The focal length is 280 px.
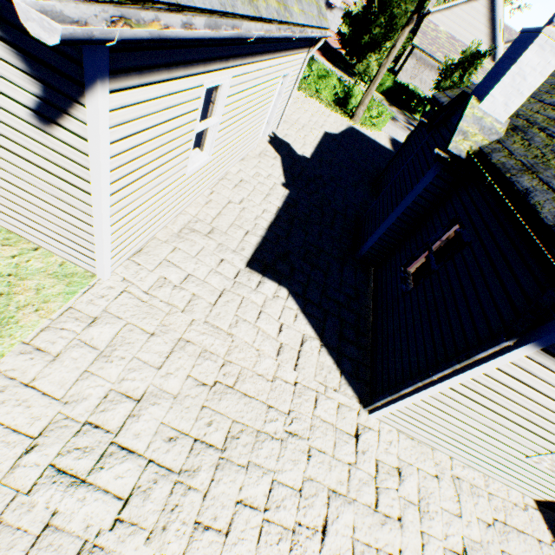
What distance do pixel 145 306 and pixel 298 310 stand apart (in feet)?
9.12

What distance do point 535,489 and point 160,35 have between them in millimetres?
8105

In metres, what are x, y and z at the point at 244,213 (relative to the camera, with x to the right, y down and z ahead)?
(-0.80, -1.57, 6.82)

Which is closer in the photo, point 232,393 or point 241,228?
point 232,393

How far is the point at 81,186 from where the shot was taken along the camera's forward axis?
320cm

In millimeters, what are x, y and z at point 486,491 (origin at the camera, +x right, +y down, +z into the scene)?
(3558, 3632, 4715)

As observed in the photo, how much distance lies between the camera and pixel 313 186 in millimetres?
9383

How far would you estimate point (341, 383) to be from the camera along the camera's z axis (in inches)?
191

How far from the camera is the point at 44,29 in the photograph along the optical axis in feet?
4.92

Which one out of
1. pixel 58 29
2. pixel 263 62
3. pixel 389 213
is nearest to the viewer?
pixel 58 29

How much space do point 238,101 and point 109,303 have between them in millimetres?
4692

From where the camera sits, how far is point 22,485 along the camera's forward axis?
8.71ft

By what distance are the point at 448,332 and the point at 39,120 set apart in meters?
5.52

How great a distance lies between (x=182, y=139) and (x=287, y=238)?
3320 millimetres

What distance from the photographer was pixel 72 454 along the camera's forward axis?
2924 mm

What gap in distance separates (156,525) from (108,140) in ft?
13.1

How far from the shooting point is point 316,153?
450 inches

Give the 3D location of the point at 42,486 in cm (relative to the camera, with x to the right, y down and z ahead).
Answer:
(-228, 204, 270)

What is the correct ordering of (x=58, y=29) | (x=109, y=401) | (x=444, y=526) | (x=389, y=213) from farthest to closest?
(x=389, y=213)
(x=444, y=526)
(x=109, y=401)
(x=58, y=29)

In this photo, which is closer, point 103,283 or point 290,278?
point 103,283

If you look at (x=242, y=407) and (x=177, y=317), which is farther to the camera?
(x=177, y=317)

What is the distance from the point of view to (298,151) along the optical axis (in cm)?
1078

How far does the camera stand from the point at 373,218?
784cm
